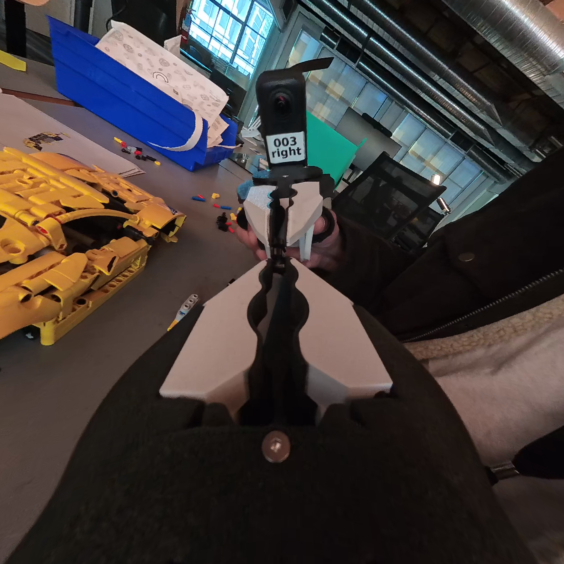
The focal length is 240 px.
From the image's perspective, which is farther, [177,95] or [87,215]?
[177,95]

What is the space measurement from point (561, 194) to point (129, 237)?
38.9 centimetres

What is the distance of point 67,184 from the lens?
0.546ft

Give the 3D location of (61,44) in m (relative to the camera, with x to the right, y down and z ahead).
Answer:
(-0.364, -0.392, 0.391)

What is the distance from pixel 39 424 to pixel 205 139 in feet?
1.52

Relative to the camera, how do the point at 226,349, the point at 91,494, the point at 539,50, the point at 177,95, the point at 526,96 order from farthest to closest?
the point at 526,96 > the point at 539,50 > the point at 177,95 > the point at 226,349 > the point at 91,494

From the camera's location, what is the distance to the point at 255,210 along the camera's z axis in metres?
0.17

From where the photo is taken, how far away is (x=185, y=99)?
20.18 inches

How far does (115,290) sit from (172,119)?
15.21 inches

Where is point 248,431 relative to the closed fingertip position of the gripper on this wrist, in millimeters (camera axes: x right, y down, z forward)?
(-7, 47, -101)

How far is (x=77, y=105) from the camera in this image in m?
0.44

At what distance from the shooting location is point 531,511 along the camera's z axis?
0.15 m

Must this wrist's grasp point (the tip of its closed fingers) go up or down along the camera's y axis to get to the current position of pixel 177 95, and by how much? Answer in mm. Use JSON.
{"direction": "up", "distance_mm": 377}

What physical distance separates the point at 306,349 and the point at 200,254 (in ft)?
0.84

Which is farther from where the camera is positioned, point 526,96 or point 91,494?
point 526,96

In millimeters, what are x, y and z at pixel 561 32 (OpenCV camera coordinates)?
(2734, -2439, 2312)

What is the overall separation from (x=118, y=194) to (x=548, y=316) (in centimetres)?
39.2

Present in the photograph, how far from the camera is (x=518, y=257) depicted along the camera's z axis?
22.1 centimetres

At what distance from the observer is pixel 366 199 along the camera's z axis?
1.30 m

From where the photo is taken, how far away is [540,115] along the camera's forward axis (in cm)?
392.7

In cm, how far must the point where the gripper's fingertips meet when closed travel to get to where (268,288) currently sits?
3.2

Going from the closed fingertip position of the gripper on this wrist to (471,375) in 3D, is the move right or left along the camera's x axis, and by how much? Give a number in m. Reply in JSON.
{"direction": "right", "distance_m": 0.165}

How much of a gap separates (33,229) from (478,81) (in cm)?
611.3

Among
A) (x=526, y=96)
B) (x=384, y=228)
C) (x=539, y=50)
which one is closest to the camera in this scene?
(x=384, y=228)

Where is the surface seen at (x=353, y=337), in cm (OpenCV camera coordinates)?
(2.4, 1.9, 8.1)

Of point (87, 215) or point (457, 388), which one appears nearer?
point (87, 215)

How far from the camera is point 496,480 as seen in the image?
0.17 metres
